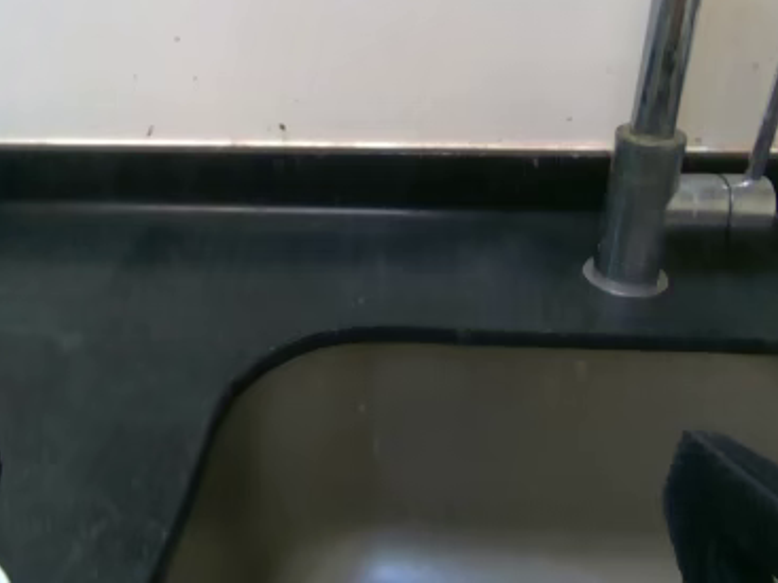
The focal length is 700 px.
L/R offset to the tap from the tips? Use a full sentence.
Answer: The arm's lateral step to align the jaws with the tap is 17.3 cm to the right.
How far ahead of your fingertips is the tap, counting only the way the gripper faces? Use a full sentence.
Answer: Looking down the gripper's axis, the fingertips are behind the tap by 26.9 cm.
